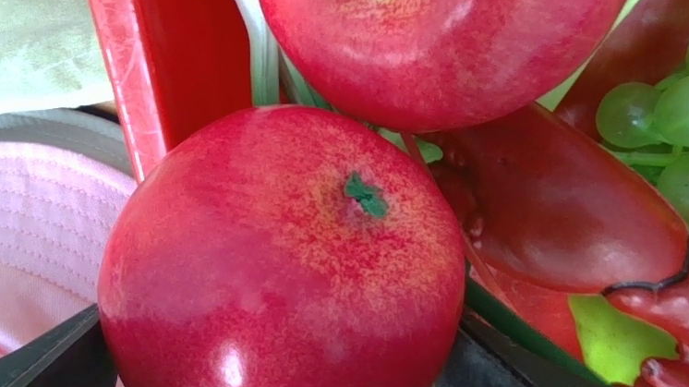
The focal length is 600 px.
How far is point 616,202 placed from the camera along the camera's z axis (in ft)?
0.513

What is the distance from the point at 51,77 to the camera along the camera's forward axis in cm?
21.0

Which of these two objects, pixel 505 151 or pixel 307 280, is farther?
pixel 505 151

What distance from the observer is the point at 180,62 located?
15.1 cm

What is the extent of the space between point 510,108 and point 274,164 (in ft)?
0.166

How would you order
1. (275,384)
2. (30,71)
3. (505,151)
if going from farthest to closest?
1. (30,71)
2. (505,151)
3. (275,384)

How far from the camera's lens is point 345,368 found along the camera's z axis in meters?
0.098

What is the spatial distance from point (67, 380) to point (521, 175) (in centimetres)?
12.1

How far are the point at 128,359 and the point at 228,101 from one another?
87 millimetres

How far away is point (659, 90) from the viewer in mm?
184

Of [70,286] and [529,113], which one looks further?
[70,286]

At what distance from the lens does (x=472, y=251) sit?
0.175 meters

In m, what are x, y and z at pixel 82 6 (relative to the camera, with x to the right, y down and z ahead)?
(-0.082, -0.059, 0.183)

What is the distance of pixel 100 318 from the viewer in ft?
0.373

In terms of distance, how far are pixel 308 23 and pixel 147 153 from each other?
0.191 feet

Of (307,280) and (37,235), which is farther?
(37,235)

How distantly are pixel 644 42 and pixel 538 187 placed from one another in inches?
2.77

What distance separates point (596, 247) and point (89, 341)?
0.123m

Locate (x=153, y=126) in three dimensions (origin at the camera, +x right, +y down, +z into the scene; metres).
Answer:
(-0.049, -0.017, 0.150)

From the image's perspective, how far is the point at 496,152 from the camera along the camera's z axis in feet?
0.546

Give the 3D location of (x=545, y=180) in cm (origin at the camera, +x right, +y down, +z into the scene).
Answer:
(5.1, -0.3, 16.1)

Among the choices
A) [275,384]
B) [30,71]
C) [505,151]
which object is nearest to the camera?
[275,384]

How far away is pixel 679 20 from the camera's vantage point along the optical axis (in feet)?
0.636
